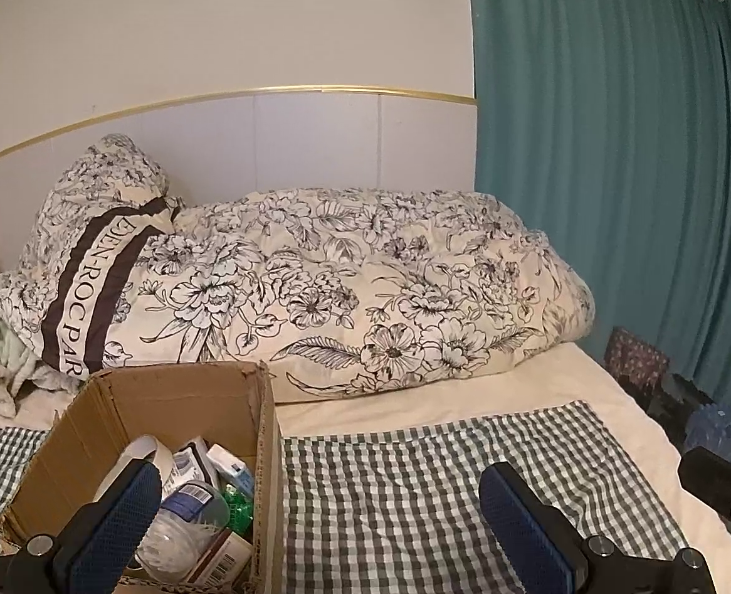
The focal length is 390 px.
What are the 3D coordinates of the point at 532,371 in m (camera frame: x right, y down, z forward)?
(0.319, 0.129, 0.676)

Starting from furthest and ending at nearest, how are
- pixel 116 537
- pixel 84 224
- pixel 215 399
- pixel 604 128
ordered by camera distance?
pixel 604 128
pixel 84 224
pixel 215 399
pixel 116 537

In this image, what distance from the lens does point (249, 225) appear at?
713 mm

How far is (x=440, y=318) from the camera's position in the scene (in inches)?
24.81

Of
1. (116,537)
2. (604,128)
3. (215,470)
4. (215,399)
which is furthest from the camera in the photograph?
(604,128)

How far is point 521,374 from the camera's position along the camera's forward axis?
666 mm

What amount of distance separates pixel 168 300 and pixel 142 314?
1.82 inches

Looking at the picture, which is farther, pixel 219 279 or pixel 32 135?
pixel 32 135

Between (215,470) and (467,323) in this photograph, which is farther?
(467,323)

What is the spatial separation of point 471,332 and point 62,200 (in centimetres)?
91.2

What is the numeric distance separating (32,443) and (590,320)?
111.9cm

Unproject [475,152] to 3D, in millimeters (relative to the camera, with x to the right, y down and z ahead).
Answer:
(383, -501, 1232)

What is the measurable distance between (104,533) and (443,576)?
1.205 feet

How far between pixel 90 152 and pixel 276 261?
679 millimetres

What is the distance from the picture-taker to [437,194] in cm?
92.9

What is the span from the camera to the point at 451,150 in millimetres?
1222

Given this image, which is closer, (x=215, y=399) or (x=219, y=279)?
(x=215, y=399)

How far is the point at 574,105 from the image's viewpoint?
122.4 cm

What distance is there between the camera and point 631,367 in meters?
1.59

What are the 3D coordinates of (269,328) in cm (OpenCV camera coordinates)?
(-14.0, 4.6, 55.1)

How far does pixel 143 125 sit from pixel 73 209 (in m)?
0.58

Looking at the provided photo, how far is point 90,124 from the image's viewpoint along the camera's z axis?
101.8 centimetres

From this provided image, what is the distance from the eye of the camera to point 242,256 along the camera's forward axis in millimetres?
617
